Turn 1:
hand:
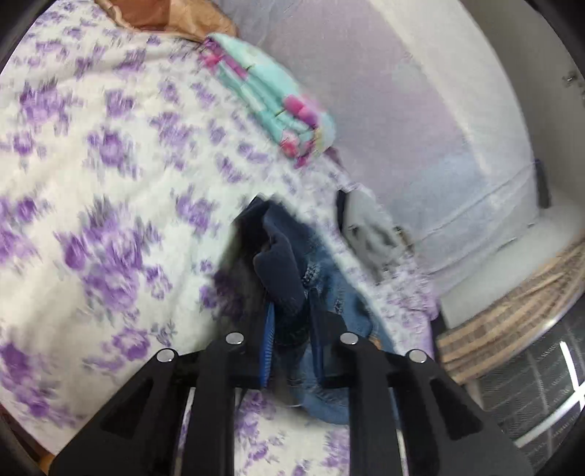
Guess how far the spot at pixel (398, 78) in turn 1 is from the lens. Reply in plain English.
65.6 centimeters from the camera.

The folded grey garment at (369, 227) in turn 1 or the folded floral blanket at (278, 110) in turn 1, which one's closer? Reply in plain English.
The folded floral blanket, by the look of it.

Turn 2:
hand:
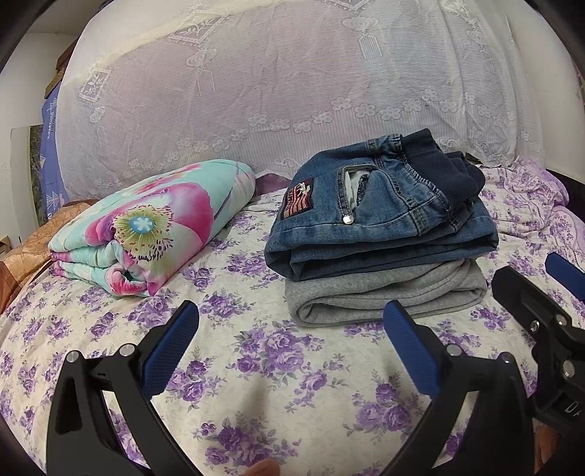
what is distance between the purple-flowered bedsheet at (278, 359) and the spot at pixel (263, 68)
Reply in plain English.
roughly 63.3 centimeters

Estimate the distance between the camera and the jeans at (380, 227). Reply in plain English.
Looks like 18.0 centimeters.

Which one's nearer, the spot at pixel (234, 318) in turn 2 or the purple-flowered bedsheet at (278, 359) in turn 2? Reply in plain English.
The purple-flowered bedsheet at (278, 359) in turn 2 is closer to the camera.

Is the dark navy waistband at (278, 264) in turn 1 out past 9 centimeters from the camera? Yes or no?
Yes.

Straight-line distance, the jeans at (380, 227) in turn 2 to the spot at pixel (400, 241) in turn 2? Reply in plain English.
Best guess: 2.4 centimeters.

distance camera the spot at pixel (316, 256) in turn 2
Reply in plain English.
Roughly 19.5 centimeters from the viewpoint.

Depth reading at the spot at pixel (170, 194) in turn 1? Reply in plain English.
I'd say 16.5 centimeters.

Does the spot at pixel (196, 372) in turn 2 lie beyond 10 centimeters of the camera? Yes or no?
Yes.

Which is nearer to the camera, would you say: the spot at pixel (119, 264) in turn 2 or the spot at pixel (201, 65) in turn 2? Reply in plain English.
That would be the spot at pixel (119, 264) in turn 2.

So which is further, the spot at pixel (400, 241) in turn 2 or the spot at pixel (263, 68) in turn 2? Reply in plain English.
The spot at pixel (263, 68) in turn 2 is more distant.

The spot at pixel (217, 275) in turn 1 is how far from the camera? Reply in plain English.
It's about 16.9 centimeters away.

